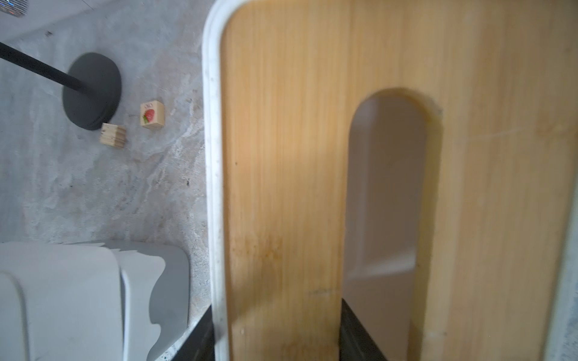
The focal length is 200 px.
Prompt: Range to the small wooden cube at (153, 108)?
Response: 11.3 inches

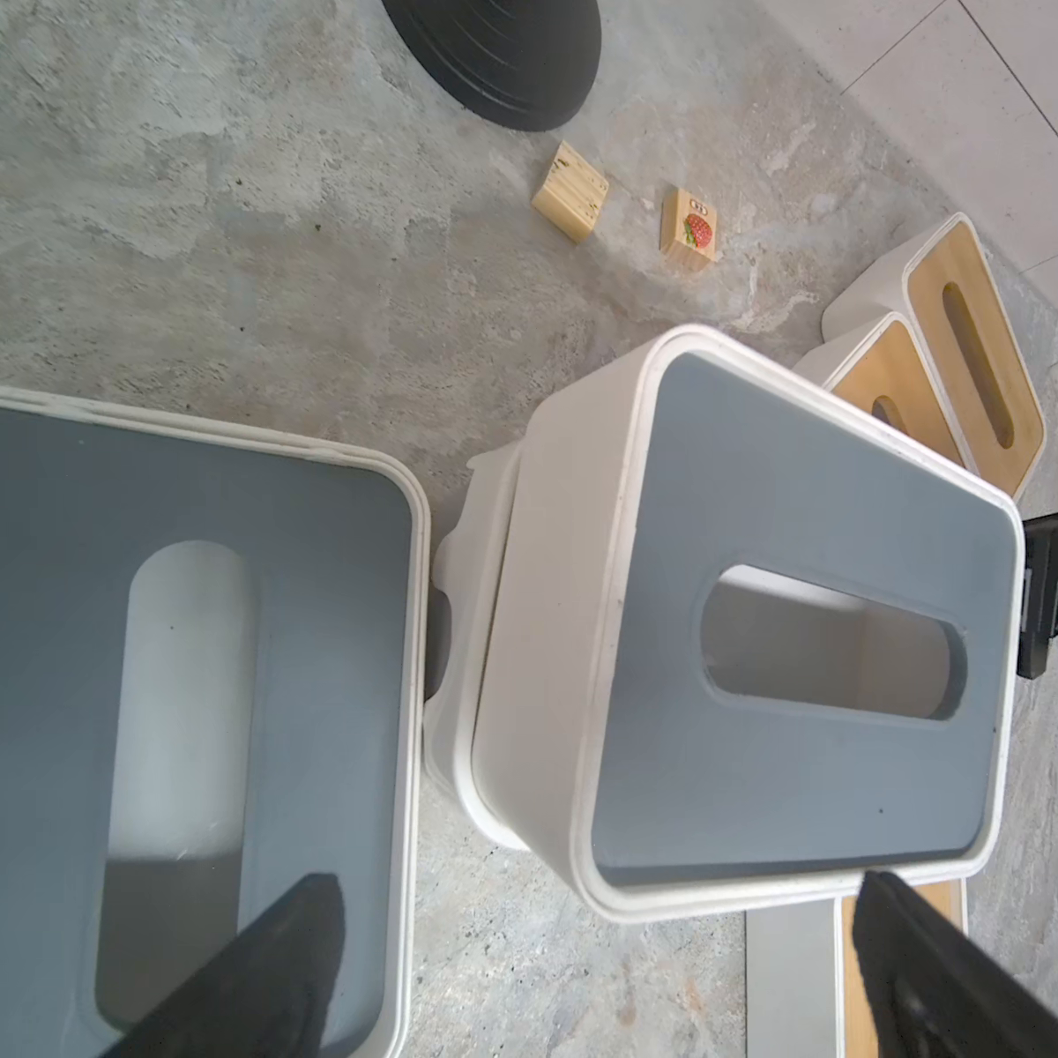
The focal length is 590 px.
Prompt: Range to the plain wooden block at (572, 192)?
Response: 11.2 inches

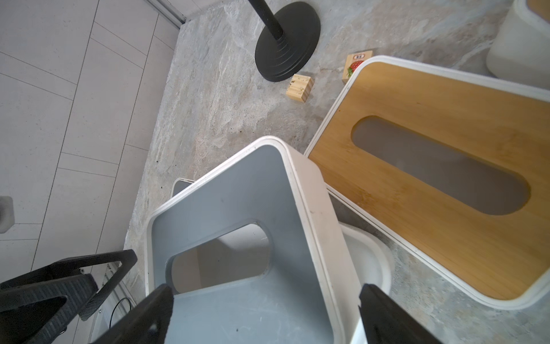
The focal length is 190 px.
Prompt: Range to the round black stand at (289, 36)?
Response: 12.1 inches

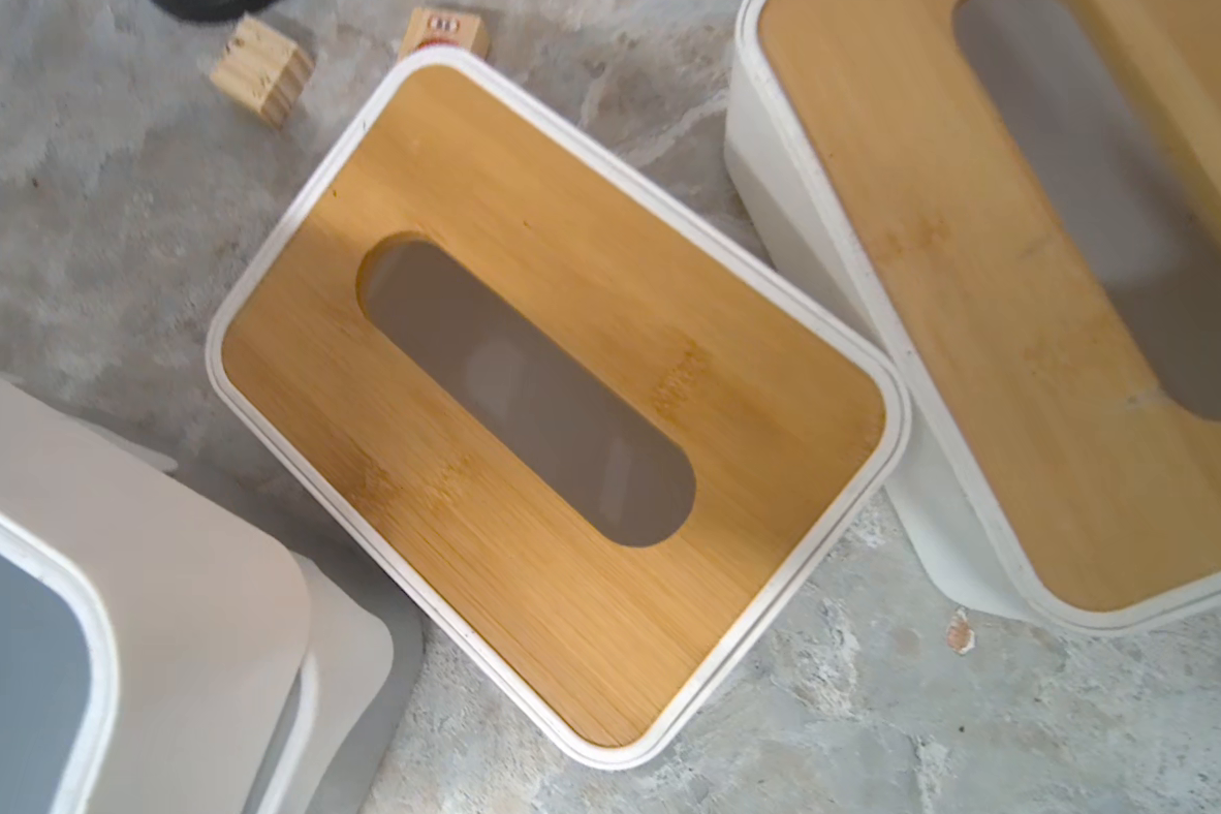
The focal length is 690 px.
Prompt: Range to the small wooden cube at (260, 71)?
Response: 11.3 inches

